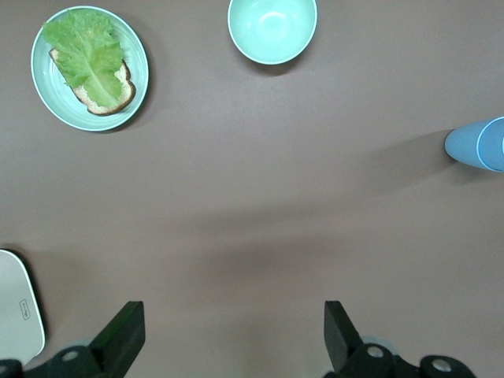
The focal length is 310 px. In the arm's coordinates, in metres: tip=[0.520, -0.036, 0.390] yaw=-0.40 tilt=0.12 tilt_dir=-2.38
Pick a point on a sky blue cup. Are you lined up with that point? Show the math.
Sky blue cup: at (475, 143)
Going straight down, the gripper lands at: (259, 183)
Offset right in the picture: about 0.311 m
Offset up in the picture: about 0.071 m
Picture right, in the arm's axes = (cos(yaw), sin(yaw)) = (cos(-0.40), sin(-0.40)) = (0.921, -0.389)
Picture up, in the arm's axes = (-sin(yaw), cos(yaw)) = (0.389, 0.921)
Move = offset right * picture right + offset up * picture up = 0.311 * (0.921, -0.389) + 0.071 * (0.389, 0.921) = (0.314, -0.056) m
Goal = tip + move = (0.520, -0.036) + (0.314, -0.056) = (0.834, -0.092) m
Length of the move = sqrt(0.314^2 + (-0.056)^2) = 0.319 m
Lined up (within 0.02 m)? 0.319 >= 0.02, so no
